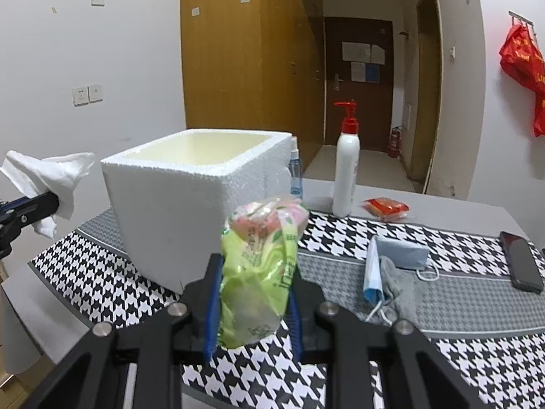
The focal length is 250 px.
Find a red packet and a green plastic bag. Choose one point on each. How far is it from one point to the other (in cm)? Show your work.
Red packet: pixel (386, 209), depth ≈ 41.1 cm
Green plastic bag: pixel (260, 265), depth ≈ 9.8 cm
Difference in the image plane ≈ 23.9 cm
Depth difference = 41.1 - 9.8 = 31.3 cm
Straight-line distance = √(difference in the image plane² + depth difference²) = √(23.9² + 31.3²) = 39.4 cm
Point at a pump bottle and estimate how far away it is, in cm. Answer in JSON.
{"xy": [346, 167], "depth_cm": 39.8}
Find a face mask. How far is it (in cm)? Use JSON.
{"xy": [373, 270], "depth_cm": 25.1}
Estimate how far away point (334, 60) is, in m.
3.283
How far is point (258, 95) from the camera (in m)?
1.433
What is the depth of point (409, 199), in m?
0.483
